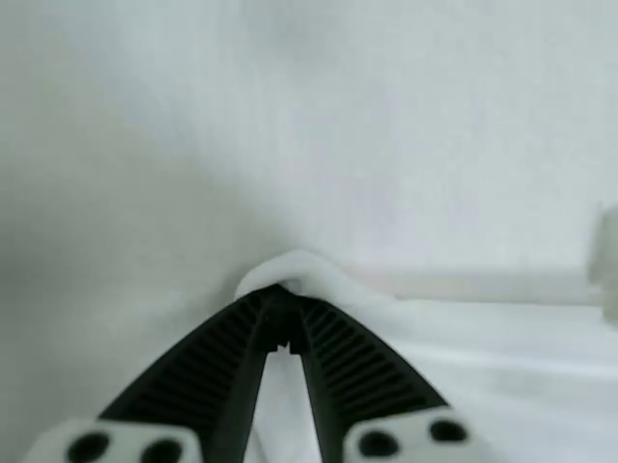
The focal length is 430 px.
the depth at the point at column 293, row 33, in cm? 11.1
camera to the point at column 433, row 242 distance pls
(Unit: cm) 12.7
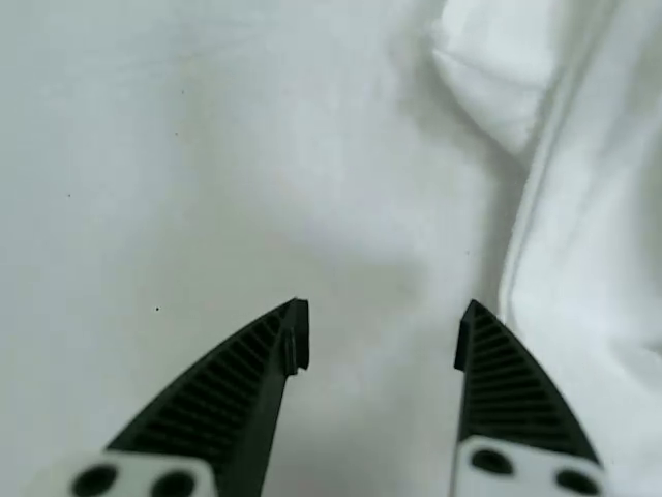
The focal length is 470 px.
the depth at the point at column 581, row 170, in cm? 13.1
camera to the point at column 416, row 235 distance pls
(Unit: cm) 15.2
